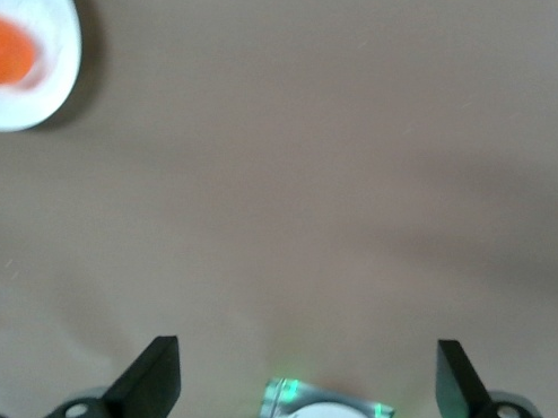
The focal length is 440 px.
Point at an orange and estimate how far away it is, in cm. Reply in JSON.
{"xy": [1, 49], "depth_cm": 44.8}
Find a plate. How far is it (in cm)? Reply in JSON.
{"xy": [27, 98], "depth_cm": 49.4}
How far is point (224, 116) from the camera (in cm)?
51.3
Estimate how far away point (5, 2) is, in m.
0.472
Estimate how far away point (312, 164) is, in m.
0.527
